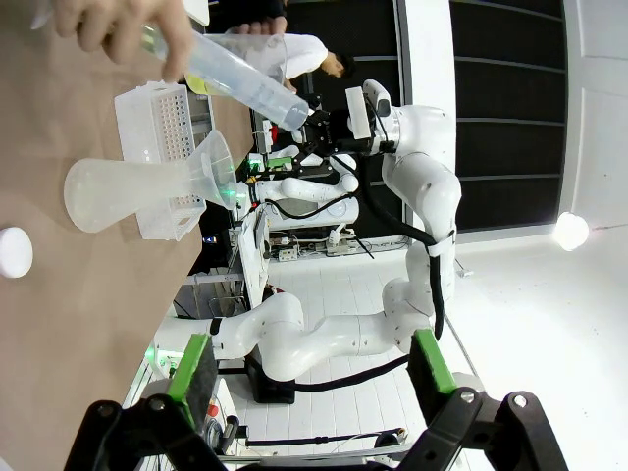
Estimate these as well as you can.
<question>What's the length of the vector from the point at column 90, row 102 to the point at column 518, row 176?
A. 2.09 m
B. 9.31 m
C. 5.66 m
D. 3.44 m</question>
<answer>C</answer>
<question>In this image, is the point at column 545, row 46 over 2 m away from the camera?
A. No
B. Yes</question>
<answer>B</answer>
<question>How far is the point at column 69, row 71 from me, looking through this camera?
A. 0.17 m
B. 0.37 m</question>
<answer>B</answer>
